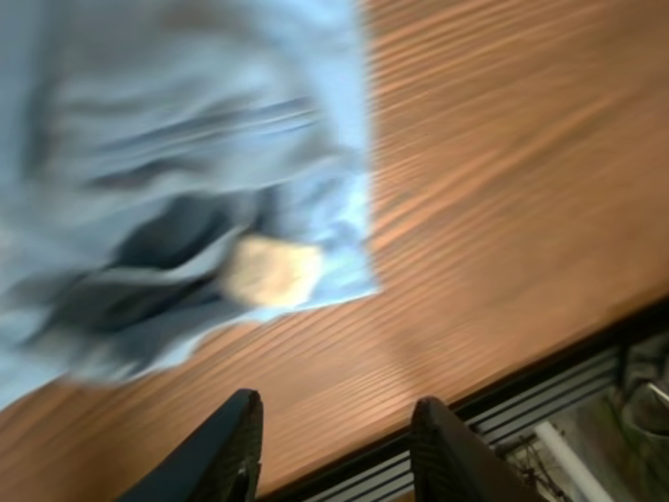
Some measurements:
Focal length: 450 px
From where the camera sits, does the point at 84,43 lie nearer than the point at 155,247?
Yes.
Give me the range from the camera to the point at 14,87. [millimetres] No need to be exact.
About 167 mm.
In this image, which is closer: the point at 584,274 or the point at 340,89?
The point at 340,89.
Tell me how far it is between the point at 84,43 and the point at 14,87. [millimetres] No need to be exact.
About 31 mm.
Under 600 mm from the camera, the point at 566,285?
Yes.
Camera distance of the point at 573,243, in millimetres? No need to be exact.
About 302 mm.
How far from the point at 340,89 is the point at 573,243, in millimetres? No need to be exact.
About 205 mm.
